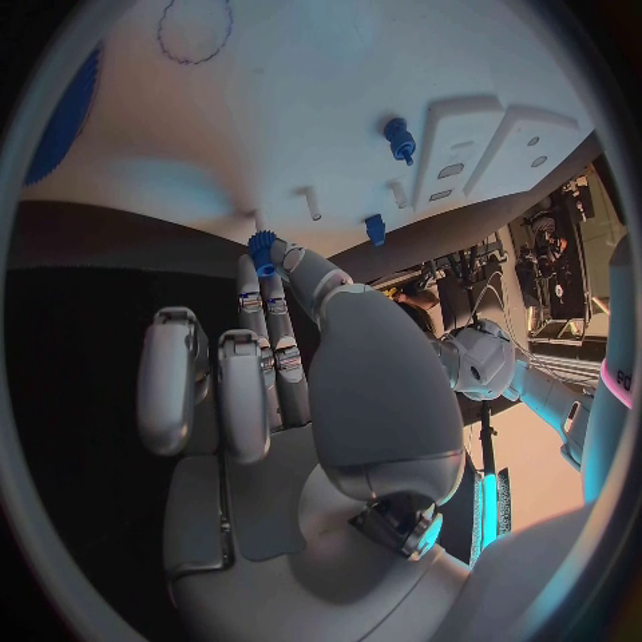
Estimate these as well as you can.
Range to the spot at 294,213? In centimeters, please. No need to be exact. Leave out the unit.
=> 14
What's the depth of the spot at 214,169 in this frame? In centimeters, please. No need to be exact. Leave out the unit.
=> 7
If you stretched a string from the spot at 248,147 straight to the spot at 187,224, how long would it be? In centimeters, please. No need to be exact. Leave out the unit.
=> 7
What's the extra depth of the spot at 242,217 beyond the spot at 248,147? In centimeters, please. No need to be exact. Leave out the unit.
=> 5
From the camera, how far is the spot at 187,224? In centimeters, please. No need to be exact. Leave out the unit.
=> 10
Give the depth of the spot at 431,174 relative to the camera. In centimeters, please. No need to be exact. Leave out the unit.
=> 11
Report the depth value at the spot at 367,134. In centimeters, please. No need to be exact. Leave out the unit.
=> 8
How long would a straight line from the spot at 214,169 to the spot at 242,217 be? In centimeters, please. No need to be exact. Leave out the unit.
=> 5
